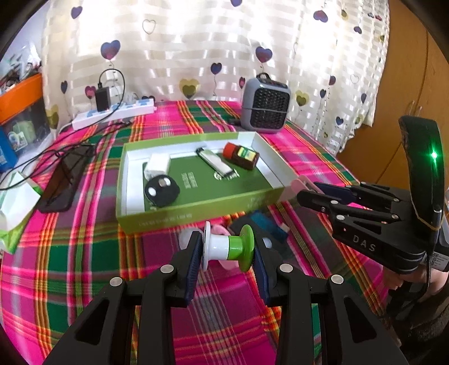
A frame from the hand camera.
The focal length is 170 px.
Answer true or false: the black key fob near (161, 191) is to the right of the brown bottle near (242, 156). False.
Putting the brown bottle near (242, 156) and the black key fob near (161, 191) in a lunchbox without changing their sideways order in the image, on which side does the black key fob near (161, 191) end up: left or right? Left.
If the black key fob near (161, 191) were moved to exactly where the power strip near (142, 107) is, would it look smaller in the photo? Yes.
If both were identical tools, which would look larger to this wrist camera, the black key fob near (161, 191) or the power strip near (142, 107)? The black key fob.
